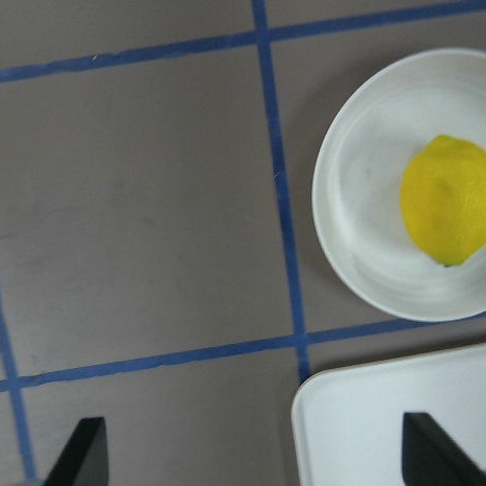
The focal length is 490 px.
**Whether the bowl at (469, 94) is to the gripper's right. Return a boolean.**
True

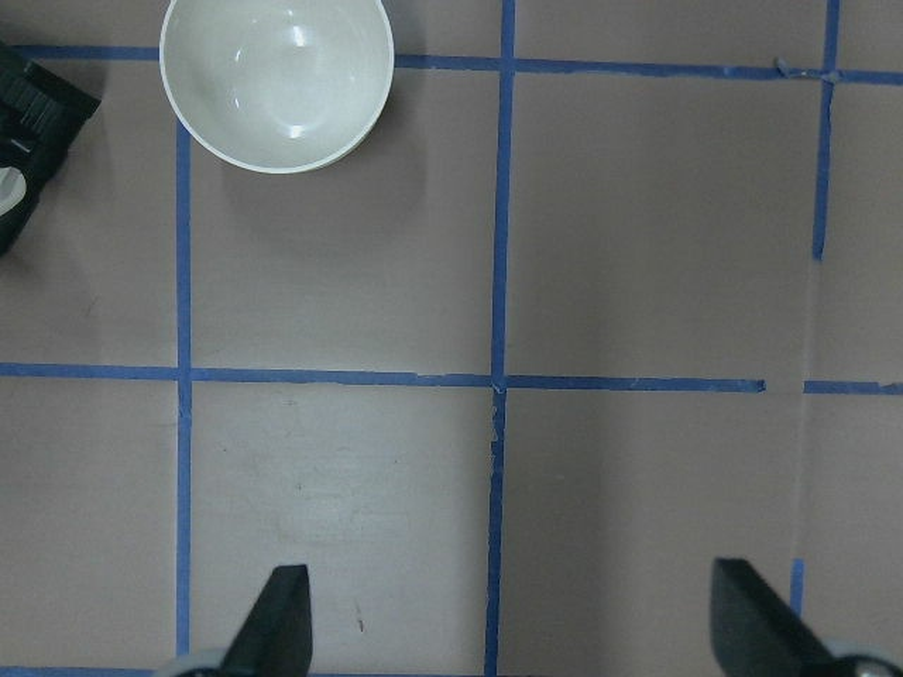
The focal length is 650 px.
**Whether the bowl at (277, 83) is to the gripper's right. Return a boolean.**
False

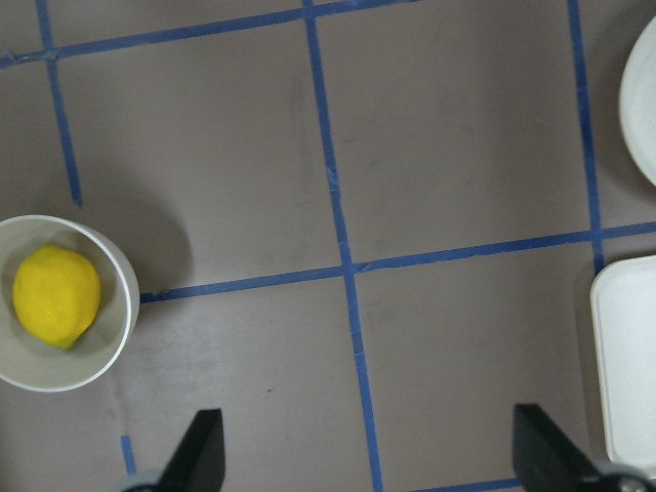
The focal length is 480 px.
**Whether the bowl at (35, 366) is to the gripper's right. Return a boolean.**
False

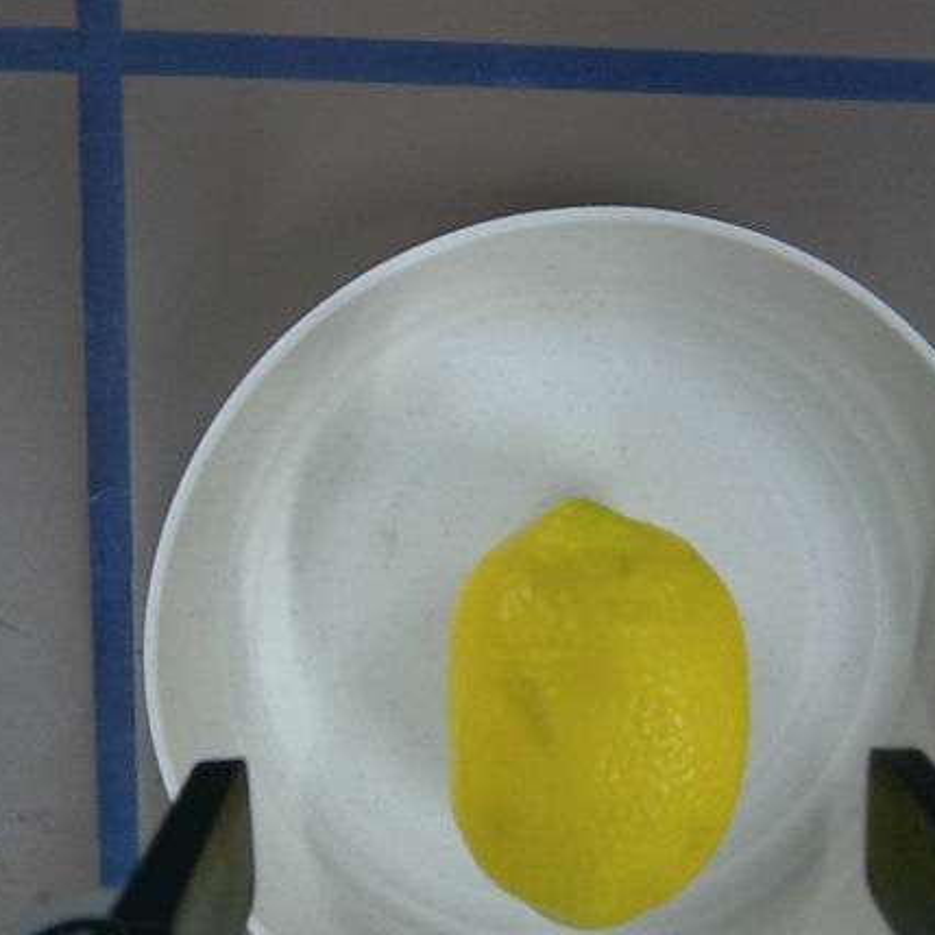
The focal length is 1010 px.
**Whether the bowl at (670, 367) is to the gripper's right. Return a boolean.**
True

